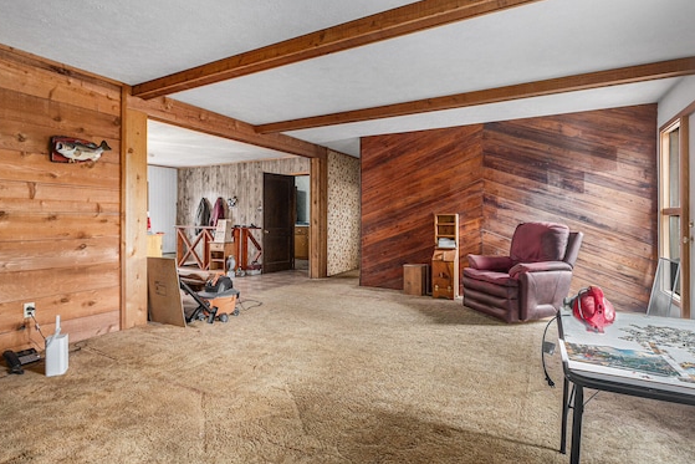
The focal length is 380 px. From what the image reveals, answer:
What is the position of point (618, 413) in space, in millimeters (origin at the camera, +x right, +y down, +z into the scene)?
(1489, 997, 2135)

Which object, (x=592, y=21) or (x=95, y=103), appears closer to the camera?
(x=592, y=21)

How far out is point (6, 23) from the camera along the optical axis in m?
2.42

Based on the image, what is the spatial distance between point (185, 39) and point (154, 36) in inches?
8.3

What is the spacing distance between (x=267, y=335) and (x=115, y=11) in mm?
2699

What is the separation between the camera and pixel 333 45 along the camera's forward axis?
261 centimetres

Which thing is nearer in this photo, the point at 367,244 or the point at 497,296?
the point at 497,296

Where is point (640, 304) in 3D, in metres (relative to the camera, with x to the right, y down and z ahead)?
(3.57, 0.88, 4.71)

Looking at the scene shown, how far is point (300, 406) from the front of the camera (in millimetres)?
2148

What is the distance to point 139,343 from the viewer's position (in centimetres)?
321

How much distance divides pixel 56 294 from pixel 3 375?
2.44ft

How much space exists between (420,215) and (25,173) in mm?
4707

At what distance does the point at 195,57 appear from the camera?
120 inches

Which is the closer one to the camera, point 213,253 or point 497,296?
point 497,296

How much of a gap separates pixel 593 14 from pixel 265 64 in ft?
7.55

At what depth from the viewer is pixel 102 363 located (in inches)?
108

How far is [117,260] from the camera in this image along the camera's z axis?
11.8 feet

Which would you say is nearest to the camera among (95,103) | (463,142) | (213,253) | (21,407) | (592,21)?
(21,407)

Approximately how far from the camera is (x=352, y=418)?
2.02 metres

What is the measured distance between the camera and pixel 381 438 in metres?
1.84

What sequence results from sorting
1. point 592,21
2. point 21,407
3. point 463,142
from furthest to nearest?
point 463,142, point 592,21, point 21,407

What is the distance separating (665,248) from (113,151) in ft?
20.0

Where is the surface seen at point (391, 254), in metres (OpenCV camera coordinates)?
(0.70, 0.36, 6.12)
